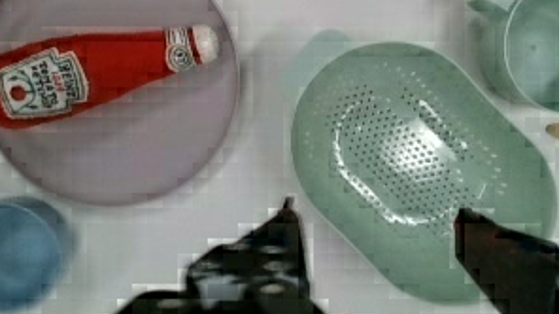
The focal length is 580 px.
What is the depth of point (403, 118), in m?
0.552
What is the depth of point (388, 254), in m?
0.541
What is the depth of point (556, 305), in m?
0.125
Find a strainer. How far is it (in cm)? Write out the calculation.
Pixel: (408, 150)
Edge pixels: (347, 238), (486, 99)
Size in pixels = √((486 − 347)² + (238 − 99)²) = 197 px
Physical size ≈ 17.9 cm
Depth = focal length × physical size / size in pixels = 580 × 17.9 / 197 = 52.7 cm
